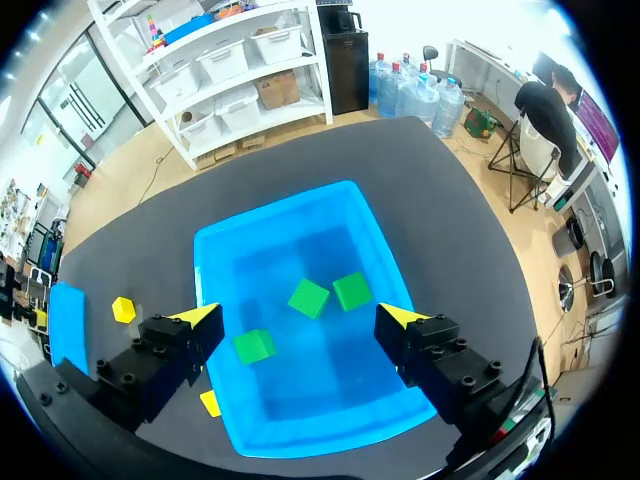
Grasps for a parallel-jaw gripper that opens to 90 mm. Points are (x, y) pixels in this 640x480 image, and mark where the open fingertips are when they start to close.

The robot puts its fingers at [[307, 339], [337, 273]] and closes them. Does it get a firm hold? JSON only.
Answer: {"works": false, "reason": "blocked"}

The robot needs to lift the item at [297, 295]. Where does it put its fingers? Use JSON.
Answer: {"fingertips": [[291, 289], [334, 312]]}

